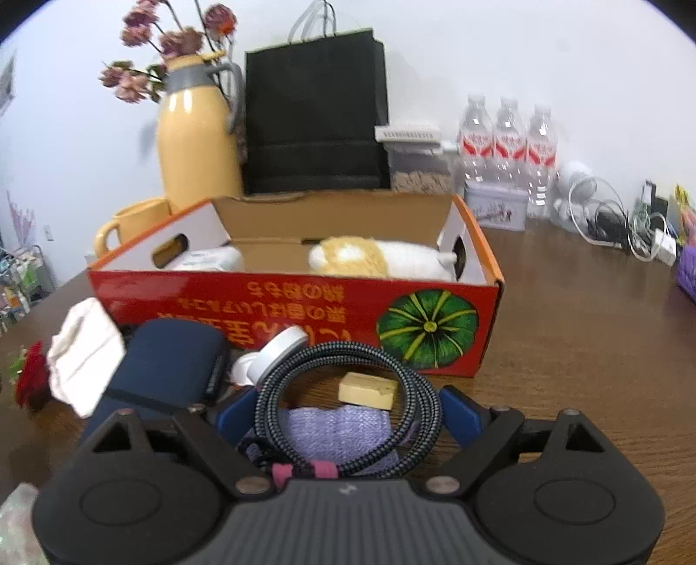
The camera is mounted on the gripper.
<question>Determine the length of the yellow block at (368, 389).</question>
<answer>1.3 in</answer>
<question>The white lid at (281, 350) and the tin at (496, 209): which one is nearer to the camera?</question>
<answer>the white lid</answer>
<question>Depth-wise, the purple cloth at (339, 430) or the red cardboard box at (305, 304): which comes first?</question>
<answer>the purple cloth</answer>
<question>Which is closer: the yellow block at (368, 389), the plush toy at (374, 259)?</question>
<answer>the yellow block</answer>
